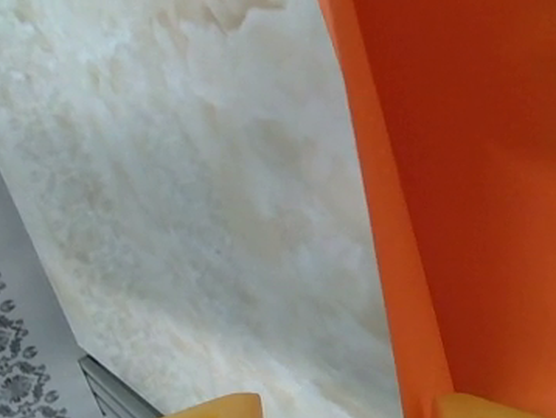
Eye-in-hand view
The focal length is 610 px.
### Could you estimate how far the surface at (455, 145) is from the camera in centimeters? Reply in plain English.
That's 13.4 cm.

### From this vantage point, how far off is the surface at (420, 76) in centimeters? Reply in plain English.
That's 13.5 cm.

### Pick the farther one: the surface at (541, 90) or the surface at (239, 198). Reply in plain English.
The surface at (239, 198) lies farther out.

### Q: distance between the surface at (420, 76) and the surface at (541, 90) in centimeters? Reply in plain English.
They're about 3.1 cm apart.

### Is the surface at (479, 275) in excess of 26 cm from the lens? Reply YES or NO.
NO

